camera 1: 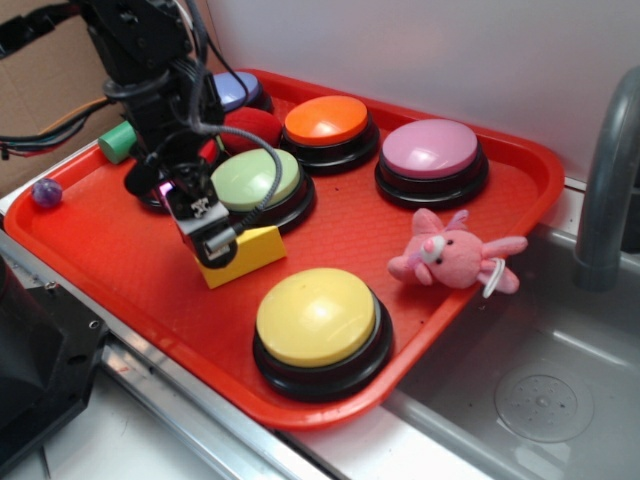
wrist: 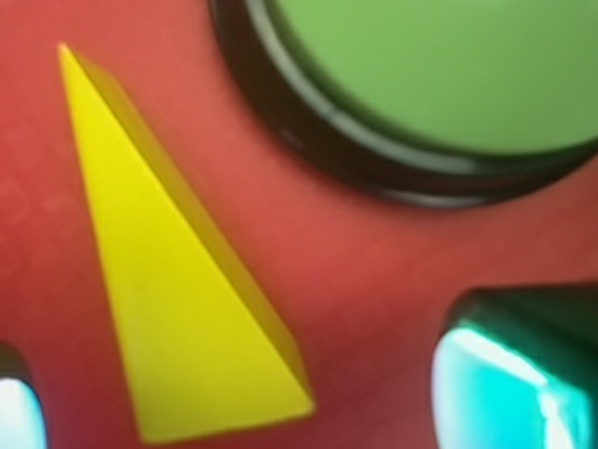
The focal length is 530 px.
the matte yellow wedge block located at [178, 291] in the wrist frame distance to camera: 75mm.
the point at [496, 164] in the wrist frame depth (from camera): 84mm.
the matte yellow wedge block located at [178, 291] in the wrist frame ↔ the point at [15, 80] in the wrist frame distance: 60mm.
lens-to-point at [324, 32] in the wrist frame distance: 74mm.
